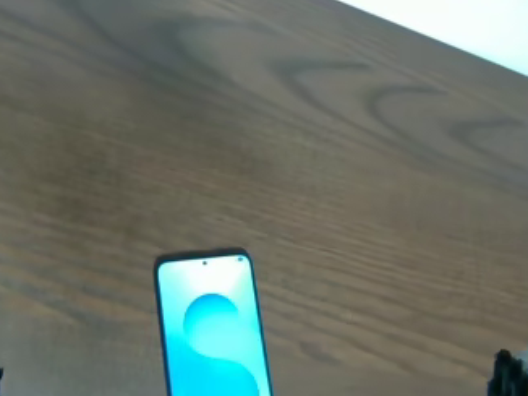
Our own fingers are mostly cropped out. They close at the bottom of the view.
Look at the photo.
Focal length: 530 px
> Figure out whether the phone at 214,348 lies left or right of the hand. Reply in plain English.
Left!
> How far ahead of the fingertips is the phone at 214,348, measured along the gripper's pointing direction? Reply in plain English.
The phone at 214,348: 22.2 centimetres.
